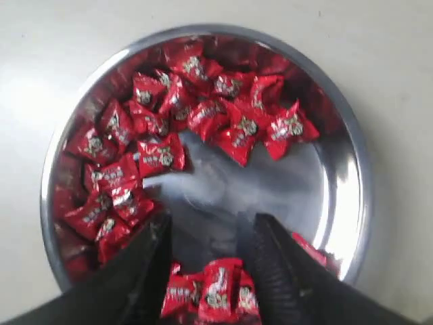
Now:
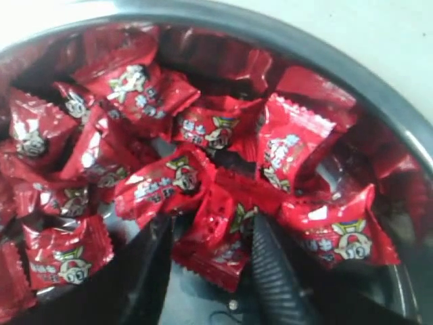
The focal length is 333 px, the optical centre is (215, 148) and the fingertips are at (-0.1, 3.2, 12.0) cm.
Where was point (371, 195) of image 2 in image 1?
[299, 104]
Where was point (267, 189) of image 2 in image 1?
[255, 110]
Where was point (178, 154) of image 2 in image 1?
[214, 99]
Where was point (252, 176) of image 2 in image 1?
[249, 108]
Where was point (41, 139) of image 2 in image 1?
[149, 95]
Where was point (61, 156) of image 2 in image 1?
[157, 104]
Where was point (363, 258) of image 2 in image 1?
[300, 133]
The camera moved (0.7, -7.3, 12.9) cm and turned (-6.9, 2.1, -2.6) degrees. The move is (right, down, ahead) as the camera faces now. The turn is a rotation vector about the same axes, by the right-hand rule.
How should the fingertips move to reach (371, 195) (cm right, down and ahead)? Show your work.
In image 1: (299, 104)
Lens distortion: small
With the camera's turn undone = (299, 104) rotated by (6.9, -2.1, 2.6) degrees = (291, 67)
Shift in y = 67 - 195 = -128 px
Pixels from centre = 67 - 148 = -81 px
Depth = (focal length × move down - pixels from centre × move ahead) / shift = (333 × (-7.3) - (-81) × 12.9) / (-128) = (-2430.9 - (-1044.9)) / (-128) = -1386 / (-128) = 10.8 cm
Right of the camera = (x - centre x) × depth / focal length = (371 - 215) × 10.8 / 333 = 5.1 cm
Down from the camera = (y - centre y) × depth / focal length = (195 - 148) × 10.8 / 333 = 1.5 cm
Offset = (right, down, depth) - fingertips = (5.1, 1.5, 10.8) - (-0.1, 3.2, 12.0) = (5.2, -1.7, -1.2) cm
Is that point where the fingertips would close? no
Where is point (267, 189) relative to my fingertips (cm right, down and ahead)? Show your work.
In image 1: (255, 110)
Lens distortion: small
With the camera's turn undone = (255, 110) rotated by (6.9, -2.1, 2.6) degrees = (246, 70)
Shift in y = 70 - 189 = -119 px
Pixels from centre = 70 - 148 = -78 px
Depth = (focal length × move down - pixels from centre × move ahead) / shift = (333 × (-7.3) - (-78) × 12.9) / (-119) = (-2430.9 - (-1006.2)) / (-119) = -1424.7 / (-119) = 12.0 cm
Right of the camera = (x - centre x) × depth / focal length = (267 - 215) × 12.0 / 333 = 1.9 cm
Down from the camera = (y - centre y) × depth / focal length = (189 - 148) × 12.0 / 333 = 1.5 cm
Offset = (right, down, depth) - fingertips = (1.9, 1.5, 12.0) - (-0.1, 3.2, 12.0) = (2.0, -1.7, 0.0) cm
Is that point where the fingertips would close? maybe
